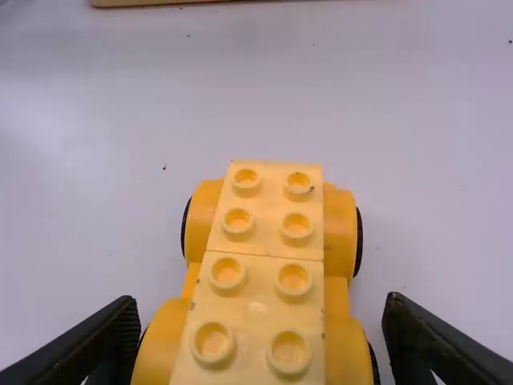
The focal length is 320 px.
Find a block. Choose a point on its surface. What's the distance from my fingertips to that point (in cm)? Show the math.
Where the fingertips would meet: pixel (259, 311), depth ~ 9.5 cm
Block: pixel (253, 330), depth ~ 6.2 cm
Forward = object depth - fingertip depth = 6.2 - 9.5 = -3.3 cm
Right of the fingertips ~ -0.1 cm
Down from the fingertips ~ -0.8 cm
Total distance = sqrt(forward**2 + right**2 + down**2) = sqrt((-3.3)**2 + (-0.1)**2 + (-0.8)**2) = 3.4 cm
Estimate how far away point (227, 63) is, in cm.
24.1
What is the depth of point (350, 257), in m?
0.09
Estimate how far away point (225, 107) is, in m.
0.20
